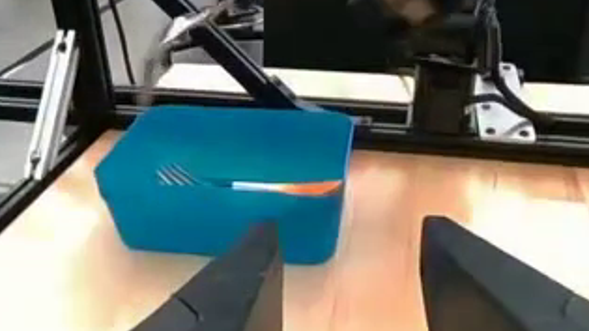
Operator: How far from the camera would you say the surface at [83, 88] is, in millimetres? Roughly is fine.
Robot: 621 mm
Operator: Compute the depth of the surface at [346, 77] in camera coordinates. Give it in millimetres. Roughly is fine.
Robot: 731 mm
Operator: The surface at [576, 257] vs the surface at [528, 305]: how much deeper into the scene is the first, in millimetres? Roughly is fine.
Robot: 383 mm
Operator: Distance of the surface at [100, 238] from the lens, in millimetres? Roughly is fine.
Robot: 488 mm
